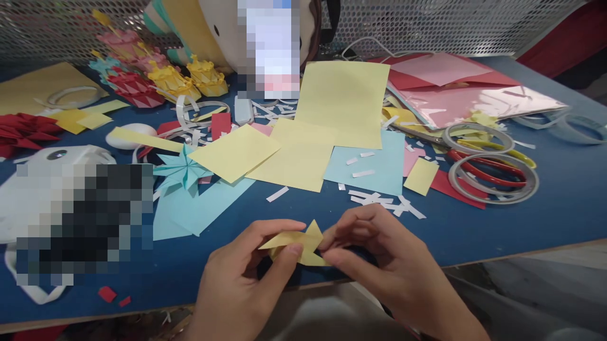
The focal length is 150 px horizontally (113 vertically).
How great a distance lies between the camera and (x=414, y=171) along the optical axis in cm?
21.5

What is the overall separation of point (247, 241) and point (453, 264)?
0.705ft

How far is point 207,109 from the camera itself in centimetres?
28.9

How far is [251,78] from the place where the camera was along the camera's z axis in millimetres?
318

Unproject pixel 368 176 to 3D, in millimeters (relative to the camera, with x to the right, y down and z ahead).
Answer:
(93, 10, 210)

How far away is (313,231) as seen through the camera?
5.12 inches

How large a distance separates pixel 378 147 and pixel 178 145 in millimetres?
305

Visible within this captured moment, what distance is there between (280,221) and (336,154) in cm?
15.8

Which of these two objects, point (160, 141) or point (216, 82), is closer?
point (160, 141)

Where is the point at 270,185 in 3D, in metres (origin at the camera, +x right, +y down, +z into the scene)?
(-0.043, 0.026, 0.201)

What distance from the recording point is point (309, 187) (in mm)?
200

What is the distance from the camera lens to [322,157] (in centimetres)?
22.8

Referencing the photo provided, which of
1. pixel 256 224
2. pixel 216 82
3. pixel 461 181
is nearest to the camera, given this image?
pixel 256 224

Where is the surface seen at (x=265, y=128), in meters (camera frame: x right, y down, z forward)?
(-0.060, -0.095, 0.249)

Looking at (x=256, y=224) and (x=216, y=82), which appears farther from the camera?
(x=216, y=82)

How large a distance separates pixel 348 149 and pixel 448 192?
6.02 inches

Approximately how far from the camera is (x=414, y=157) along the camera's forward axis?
228 millimetres

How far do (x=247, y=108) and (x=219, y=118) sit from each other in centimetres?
5.6

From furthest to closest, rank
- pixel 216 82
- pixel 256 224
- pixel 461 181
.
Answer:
pixel 216 82 → pixel 461 181 → pixel 256 224

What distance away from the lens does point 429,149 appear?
0.239 metres

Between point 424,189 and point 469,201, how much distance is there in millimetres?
57

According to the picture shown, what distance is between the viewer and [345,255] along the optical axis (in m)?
0.104
